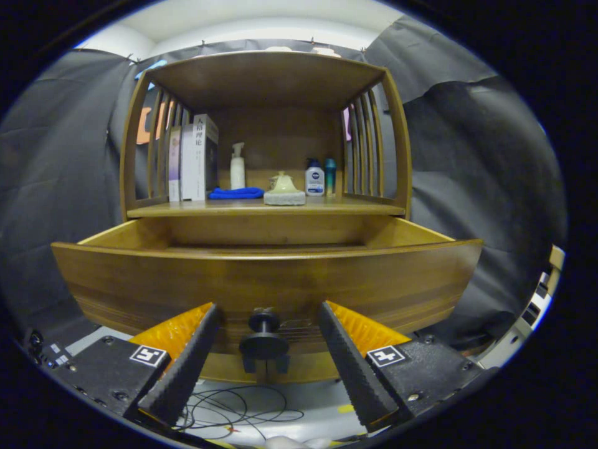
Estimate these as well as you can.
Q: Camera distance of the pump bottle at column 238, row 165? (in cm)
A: 58.7
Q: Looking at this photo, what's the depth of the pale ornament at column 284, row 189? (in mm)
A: 346
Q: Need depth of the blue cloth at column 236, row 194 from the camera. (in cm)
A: 49.9
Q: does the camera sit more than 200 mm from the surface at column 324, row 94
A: Yes.
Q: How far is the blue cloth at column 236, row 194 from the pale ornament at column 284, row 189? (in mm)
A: 206
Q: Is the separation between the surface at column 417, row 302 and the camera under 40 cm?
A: Yes.
